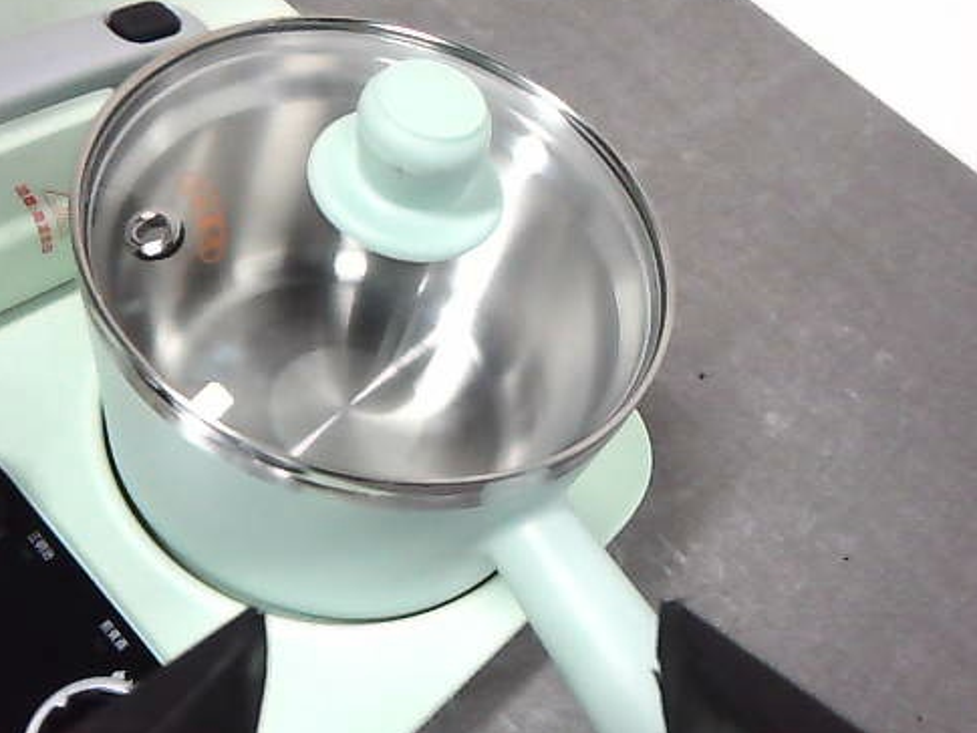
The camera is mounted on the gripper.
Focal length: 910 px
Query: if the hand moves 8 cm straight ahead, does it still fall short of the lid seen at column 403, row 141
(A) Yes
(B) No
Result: A
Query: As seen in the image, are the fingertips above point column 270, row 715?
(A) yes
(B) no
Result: A
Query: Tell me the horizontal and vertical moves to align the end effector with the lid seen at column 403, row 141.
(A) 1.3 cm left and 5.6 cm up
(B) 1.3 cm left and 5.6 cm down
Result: A
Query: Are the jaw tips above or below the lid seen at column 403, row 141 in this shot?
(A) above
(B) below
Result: B
